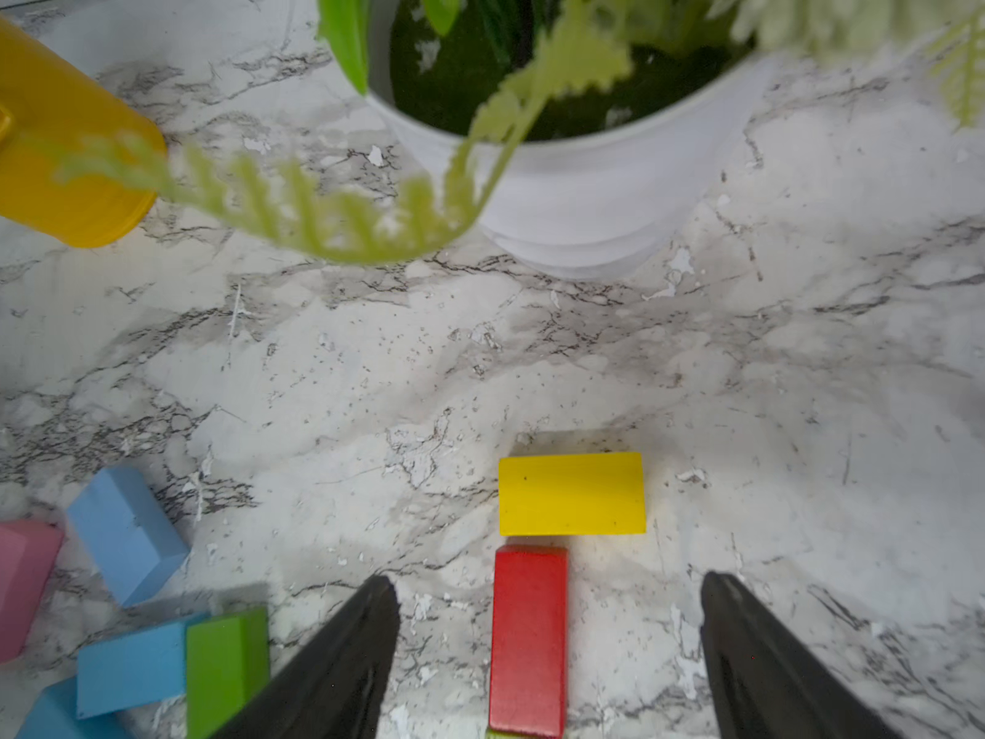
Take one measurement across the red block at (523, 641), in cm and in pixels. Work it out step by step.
Physical size ≈ 2.9 cm
Opposite edges: (493, 640), (566, 643)
Size in the image = √((566 - 493)² + (643 - 640)²) = 73 px
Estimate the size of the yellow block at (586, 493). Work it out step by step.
Physical size ≈ 5.9 cm
Opposite edges: (499, 495), (643, 493)
Size in the image = √((643 - 499)² + (495 - 493)²) = 144 px
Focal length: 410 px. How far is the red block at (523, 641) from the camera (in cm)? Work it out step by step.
Depth = focal length × physical size / size in the image = 410 × 2.9 / 73 = 16.3 cm
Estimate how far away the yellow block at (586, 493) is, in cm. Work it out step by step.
Depth = focal length × physical size / size in the image = 410 × 5.9 / 144 = 16.8 cm
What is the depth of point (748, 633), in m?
0.078
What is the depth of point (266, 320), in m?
0.230
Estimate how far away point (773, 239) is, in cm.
19.3
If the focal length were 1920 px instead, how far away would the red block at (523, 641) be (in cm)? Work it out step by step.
Depth = focal length × physical size / size in the image = 1920 × 2.9 / 73 = 76.3 cm
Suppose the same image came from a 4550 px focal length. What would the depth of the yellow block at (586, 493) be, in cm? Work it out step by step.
Depth = focal length × physical size / size in the image = 4550 × 5.9 / 144 = 186.4 cm
